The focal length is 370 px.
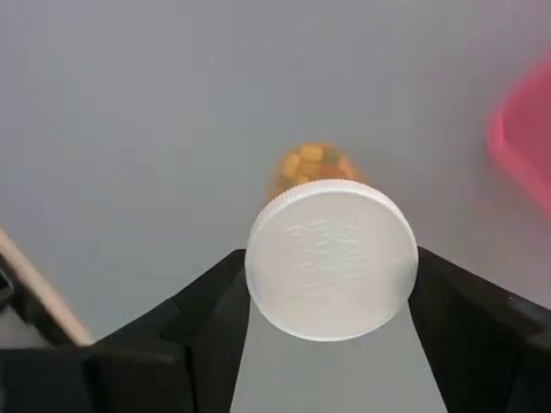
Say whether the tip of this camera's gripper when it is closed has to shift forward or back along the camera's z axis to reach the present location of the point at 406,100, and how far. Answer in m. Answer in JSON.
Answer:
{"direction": "forward", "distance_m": 0.083}

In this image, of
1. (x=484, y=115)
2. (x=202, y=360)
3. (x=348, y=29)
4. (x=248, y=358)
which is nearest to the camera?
(x=202, y=360)

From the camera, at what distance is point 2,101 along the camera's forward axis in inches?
11.95

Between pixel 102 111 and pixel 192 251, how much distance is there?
0.117 meters

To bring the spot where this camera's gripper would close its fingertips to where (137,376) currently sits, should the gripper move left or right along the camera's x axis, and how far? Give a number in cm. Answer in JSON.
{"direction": "left", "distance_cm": 3.4}

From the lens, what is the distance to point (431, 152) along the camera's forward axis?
190 millimetres

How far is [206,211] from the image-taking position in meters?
0.244

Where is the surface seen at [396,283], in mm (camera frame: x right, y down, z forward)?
(30, 19, 90)

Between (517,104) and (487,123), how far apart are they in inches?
0.60

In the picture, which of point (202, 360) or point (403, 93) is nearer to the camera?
point (202, 360)

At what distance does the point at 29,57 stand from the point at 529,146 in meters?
0.338

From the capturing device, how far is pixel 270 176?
0.737ft

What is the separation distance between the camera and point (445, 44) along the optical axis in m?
0.182

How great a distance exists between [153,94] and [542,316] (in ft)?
0.803

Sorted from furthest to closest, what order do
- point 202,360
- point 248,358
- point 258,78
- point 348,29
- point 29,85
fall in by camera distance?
1. point 29,85
2. point 248,358
3. point 258,78
4. point 348,29
5. point 202,360

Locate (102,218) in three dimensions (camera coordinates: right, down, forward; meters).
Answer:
(-0.124, 0.009, 0.277)

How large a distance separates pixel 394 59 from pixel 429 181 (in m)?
0.067

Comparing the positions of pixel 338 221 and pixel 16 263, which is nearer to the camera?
pixel 338 221

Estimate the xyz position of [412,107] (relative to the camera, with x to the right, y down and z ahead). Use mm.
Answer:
(72, -52, 191)

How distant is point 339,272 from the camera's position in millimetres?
89

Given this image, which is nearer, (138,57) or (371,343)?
(371,343)

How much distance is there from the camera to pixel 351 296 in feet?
0.300

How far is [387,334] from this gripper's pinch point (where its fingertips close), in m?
0.122

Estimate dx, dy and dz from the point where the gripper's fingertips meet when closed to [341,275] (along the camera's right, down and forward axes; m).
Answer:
(-0.002, -0.001, -0.019)

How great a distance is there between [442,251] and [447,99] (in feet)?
0.260

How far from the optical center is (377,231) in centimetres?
8.5

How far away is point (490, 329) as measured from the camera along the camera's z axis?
2.52 inches
